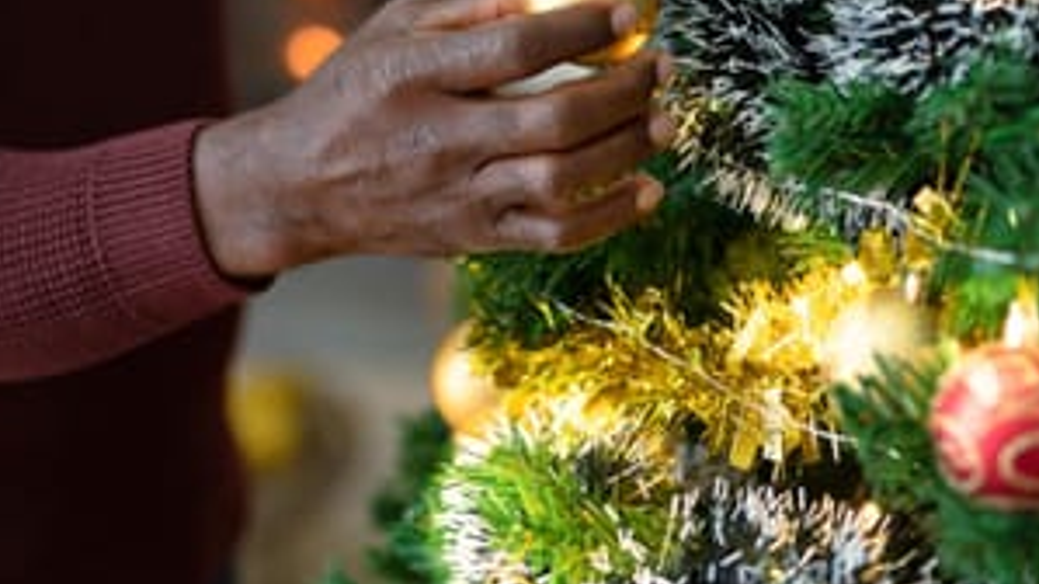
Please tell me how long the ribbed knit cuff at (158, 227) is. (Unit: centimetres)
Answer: 7.7
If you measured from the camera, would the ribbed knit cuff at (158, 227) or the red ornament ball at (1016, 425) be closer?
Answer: red ornament ball
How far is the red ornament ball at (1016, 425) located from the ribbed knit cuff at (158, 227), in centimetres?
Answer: 35.2
